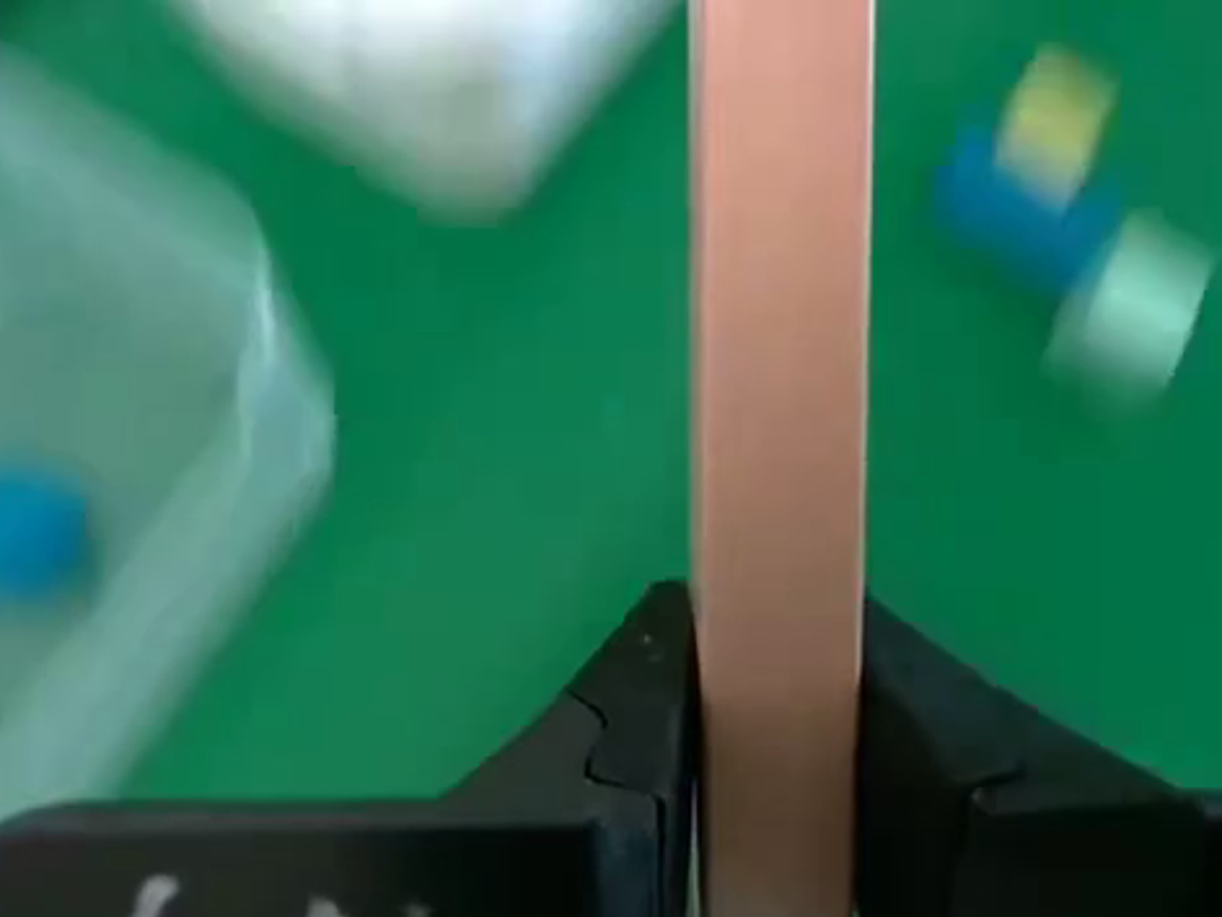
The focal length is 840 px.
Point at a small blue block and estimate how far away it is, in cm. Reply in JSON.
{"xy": [1047, 237], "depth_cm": 27.6}
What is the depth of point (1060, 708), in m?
0.248
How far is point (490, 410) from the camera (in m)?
0.250
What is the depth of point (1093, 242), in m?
0.274
